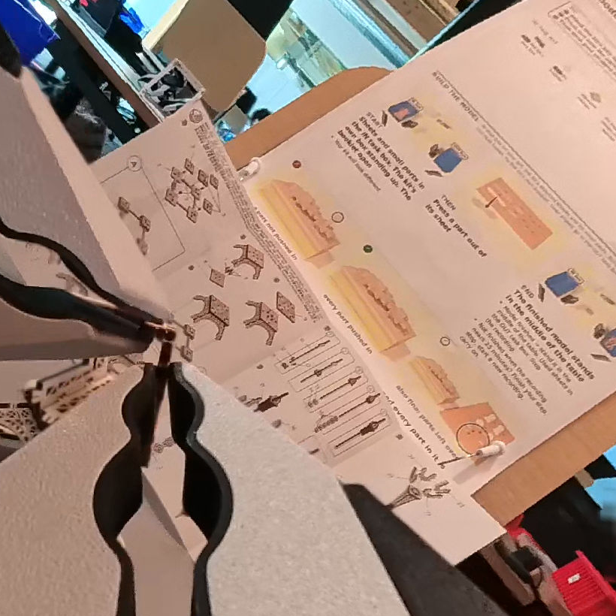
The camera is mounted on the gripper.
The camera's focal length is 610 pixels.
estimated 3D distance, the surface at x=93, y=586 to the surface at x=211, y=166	38.9 cm
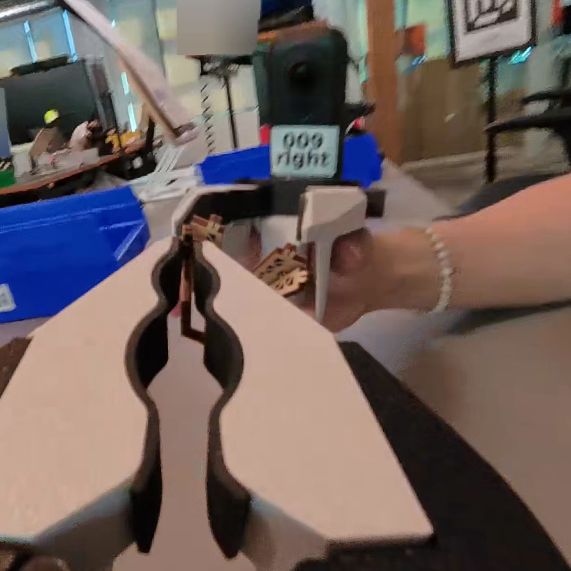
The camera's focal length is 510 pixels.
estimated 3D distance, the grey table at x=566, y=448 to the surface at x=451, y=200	370.5 cm
